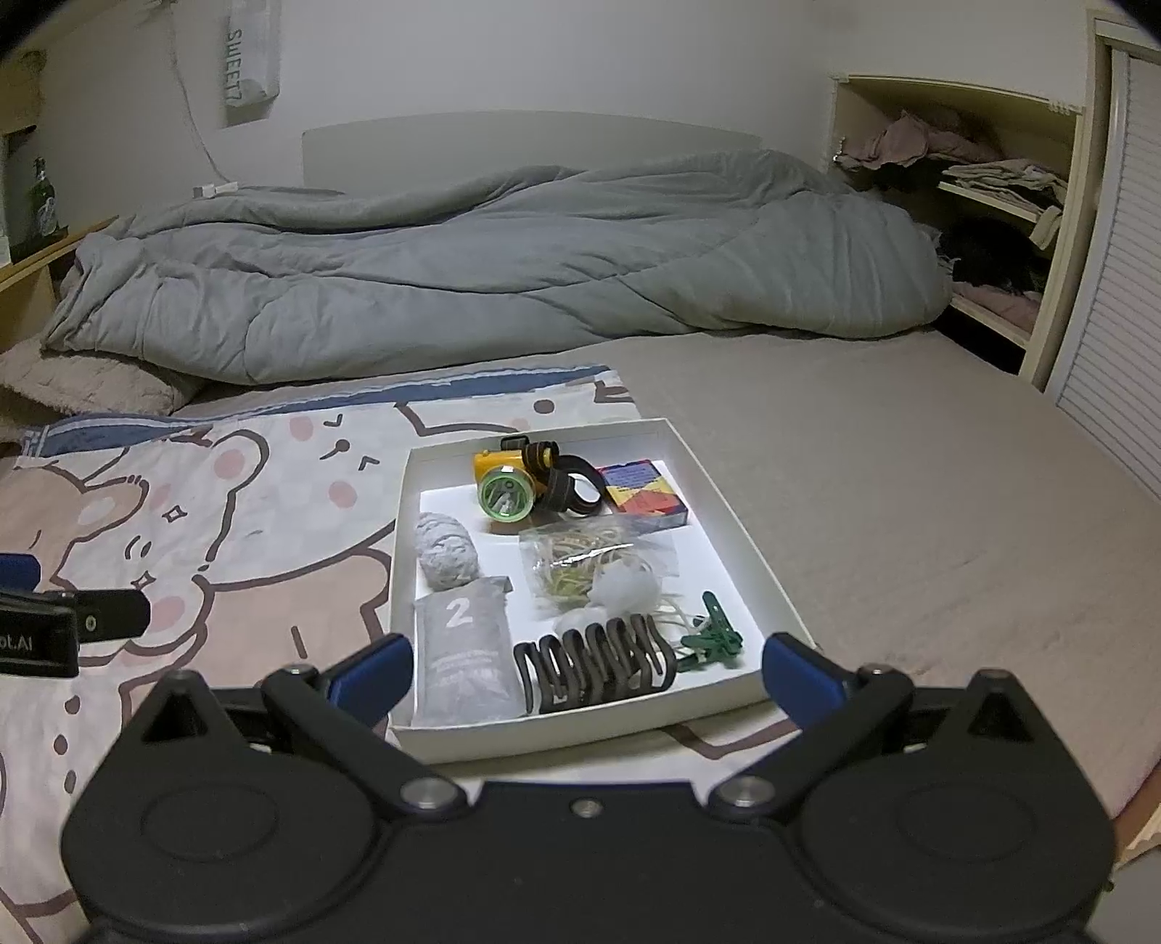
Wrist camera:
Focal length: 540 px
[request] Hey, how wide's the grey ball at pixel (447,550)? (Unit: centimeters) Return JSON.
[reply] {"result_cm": 4.7}
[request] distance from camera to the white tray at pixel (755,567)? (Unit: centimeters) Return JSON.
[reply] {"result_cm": 40.0}
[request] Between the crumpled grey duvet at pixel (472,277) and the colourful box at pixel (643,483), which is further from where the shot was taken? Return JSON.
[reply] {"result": "crumpled grey duvet"}
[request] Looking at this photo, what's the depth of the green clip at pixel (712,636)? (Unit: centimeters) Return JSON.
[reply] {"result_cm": 36.4}
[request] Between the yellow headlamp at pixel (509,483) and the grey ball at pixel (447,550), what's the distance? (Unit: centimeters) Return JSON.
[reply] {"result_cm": 8.6}
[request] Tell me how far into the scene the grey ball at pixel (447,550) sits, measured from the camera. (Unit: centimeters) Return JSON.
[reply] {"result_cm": 41.1}
